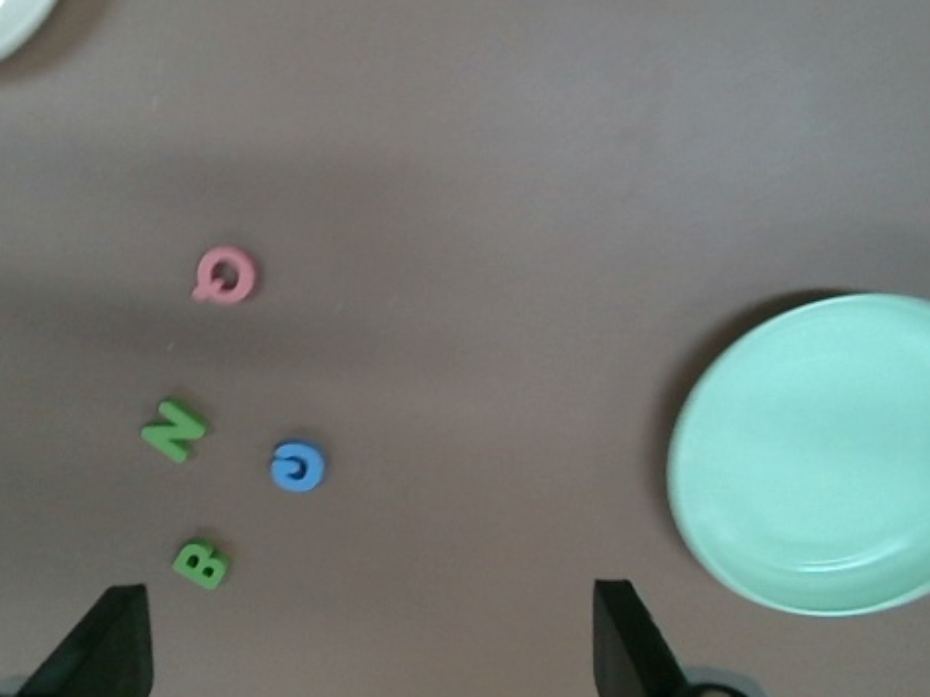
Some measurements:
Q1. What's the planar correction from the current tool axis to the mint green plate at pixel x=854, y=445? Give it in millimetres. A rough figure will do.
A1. Move the gripper 274 mm right and 49 mm down.

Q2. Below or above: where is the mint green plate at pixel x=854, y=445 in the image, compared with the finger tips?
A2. In the image, the mint green plate at pixel x=854, y=445 is above the finger tips.

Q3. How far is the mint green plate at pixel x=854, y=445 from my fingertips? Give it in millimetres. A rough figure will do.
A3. Around 396 mm, I'd say.

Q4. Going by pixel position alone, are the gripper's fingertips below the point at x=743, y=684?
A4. No.

